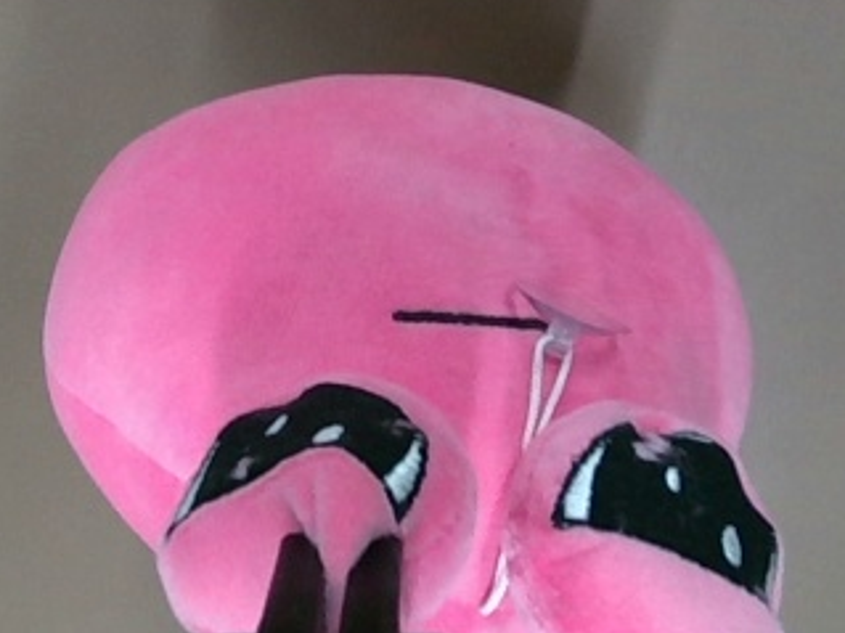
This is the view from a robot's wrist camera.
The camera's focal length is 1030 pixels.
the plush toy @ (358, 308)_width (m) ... 0.155
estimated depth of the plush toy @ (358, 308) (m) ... 0.215
